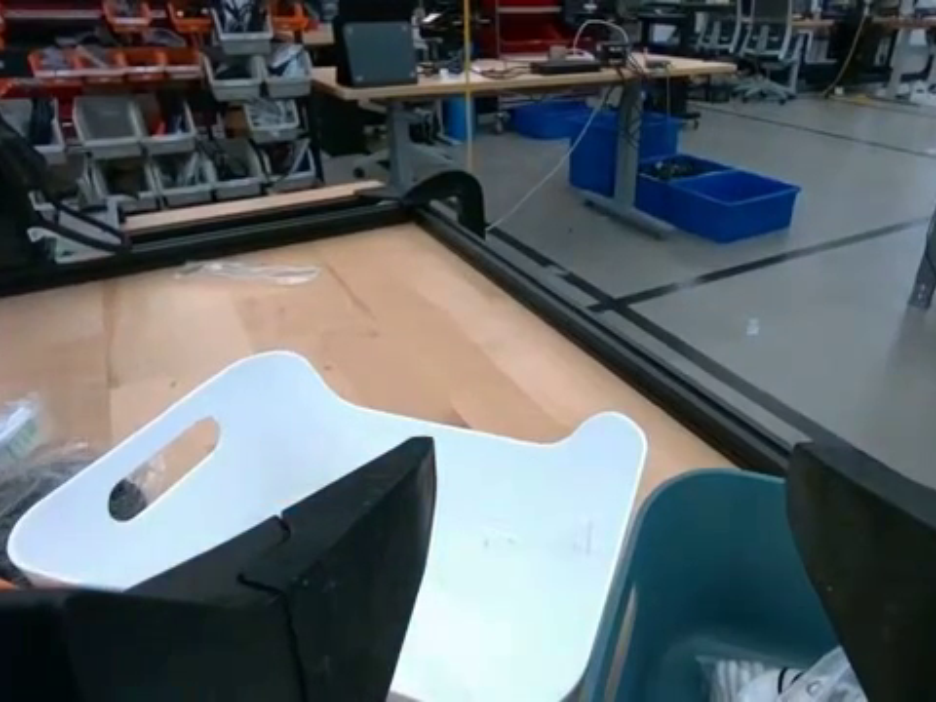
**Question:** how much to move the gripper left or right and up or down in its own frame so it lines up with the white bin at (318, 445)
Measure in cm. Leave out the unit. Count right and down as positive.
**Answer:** [-12.4, 9.8]

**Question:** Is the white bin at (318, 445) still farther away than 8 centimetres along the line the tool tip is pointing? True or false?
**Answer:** True

